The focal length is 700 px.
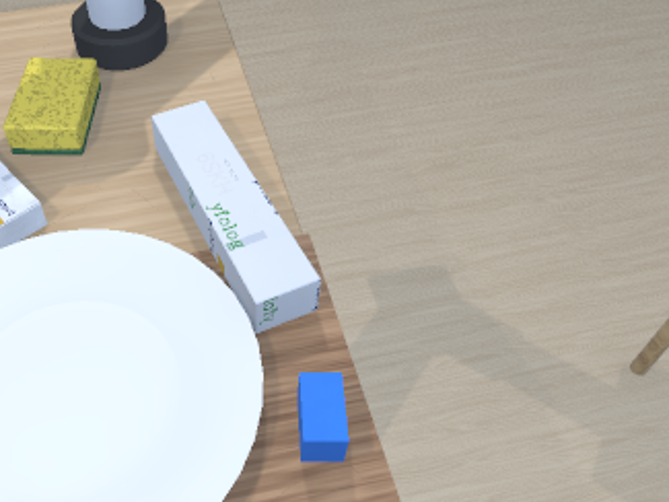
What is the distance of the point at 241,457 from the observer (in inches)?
15.74

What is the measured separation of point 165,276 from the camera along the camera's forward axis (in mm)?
477

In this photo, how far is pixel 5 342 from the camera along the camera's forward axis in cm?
44.4

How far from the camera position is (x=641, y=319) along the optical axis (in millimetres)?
1431

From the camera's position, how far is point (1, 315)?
1.484 ft

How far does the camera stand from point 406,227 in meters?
1.52

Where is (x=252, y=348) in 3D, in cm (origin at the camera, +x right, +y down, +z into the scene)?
(-5.4, 6.1, 44.4)

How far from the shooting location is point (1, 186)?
500 mm

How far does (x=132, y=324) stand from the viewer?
1.518ft

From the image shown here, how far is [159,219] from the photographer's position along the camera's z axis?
52.8 centimetres
